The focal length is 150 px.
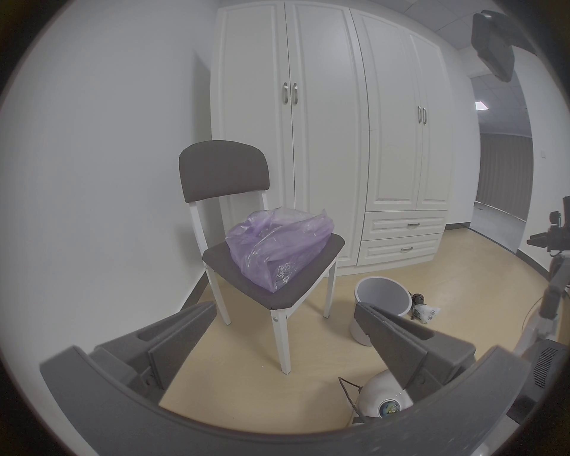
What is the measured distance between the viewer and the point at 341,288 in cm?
87.3

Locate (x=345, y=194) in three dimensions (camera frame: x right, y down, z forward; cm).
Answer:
(32.3, -18.3, 77.2)

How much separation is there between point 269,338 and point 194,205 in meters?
0.63

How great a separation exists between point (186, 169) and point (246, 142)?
0.37 metres

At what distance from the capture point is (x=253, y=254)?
31.3cm

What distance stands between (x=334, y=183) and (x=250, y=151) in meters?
0.44

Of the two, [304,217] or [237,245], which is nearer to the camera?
[237,245]

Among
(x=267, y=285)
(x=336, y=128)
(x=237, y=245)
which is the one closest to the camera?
(x=267, y=285)

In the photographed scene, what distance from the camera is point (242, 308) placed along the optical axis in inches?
30.30

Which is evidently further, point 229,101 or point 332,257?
point 229,101

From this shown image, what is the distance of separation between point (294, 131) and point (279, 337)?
2.627 feet

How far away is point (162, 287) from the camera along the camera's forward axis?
0.55m

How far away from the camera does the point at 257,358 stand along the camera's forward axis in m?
0.51

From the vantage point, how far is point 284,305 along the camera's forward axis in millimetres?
281

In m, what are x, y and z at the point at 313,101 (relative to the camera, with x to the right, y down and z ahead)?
(0.136, -0.604, 0.600)

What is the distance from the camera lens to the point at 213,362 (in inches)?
18.52

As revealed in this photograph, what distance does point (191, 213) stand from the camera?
1.513 ft

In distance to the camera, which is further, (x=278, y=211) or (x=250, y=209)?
(x=250, y=209)

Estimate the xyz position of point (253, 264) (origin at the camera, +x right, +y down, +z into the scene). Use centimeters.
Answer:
(-6.1, 7.0, 29.8)

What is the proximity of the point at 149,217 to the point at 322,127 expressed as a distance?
34.25 inches

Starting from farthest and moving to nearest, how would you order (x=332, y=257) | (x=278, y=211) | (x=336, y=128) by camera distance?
1. (x=336, y=128)
2. (x=278, y=211)
3. (x=332, y=257)

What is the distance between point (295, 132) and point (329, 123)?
6.89 inches

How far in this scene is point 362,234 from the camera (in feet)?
2.82
